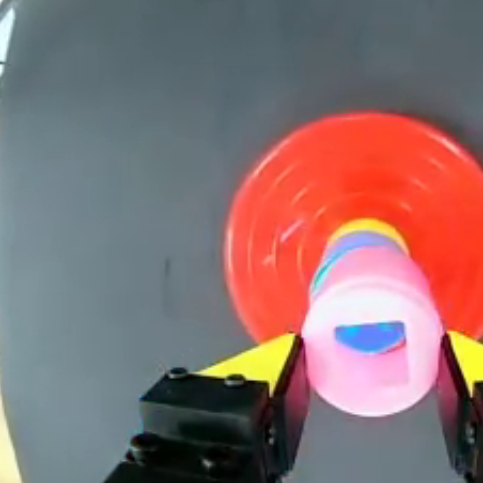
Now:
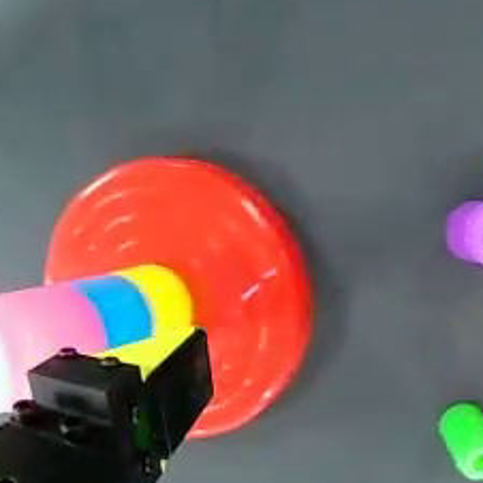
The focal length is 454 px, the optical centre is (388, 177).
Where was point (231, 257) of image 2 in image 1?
[452, 215]
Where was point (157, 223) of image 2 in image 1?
[376, 174]
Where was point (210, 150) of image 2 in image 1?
[423, 110]
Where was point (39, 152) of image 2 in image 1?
[210, 83]
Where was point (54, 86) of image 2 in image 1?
[234, 16]
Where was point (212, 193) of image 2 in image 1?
[438, 152]
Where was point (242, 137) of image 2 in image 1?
[456, 103]
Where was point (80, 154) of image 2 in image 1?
[266, 92]
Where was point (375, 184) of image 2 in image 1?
out of view
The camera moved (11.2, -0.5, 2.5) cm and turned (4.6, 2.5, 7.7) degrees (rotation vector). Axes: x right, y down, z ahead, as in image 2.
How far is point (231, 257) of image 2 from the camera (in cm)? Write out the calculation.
Same point in image 1: (452, 215)
Lens distortion: too large to triangulate
Depth by eye ≈ 22.8 cm
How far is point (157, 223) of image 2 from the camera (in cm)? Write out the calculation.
Same point in image 1: (376, 174)
Lens distortion: too large to triangulate
Depth by eye ≈ 22.8 cm
